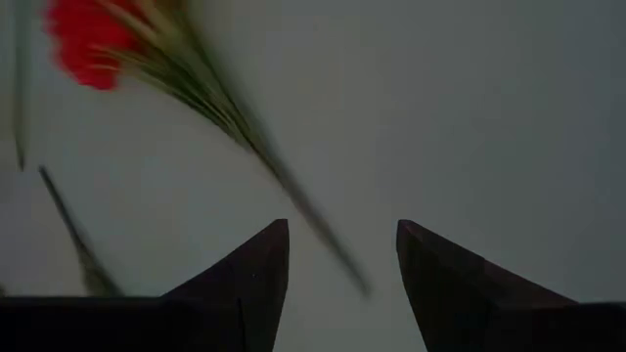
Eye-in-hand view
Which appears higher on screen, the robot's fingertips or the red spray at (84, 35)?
The red spray at (84, 35)

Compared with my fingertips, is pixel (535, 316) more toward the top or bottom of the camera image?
Bottom

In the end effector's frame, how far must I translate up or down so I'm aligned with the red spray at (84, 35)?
Up: 7.2 centimetres

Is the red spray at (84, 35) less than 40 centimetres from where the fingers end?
Yes

